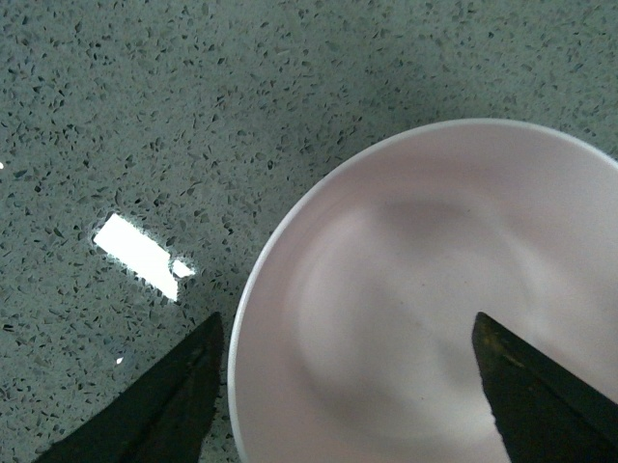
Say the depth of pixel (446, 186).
130 millimetres
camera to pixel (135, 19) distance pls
125 millimetres
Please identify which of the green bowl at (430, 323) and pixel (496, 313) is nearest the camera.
There isn't a green bowl in this view.
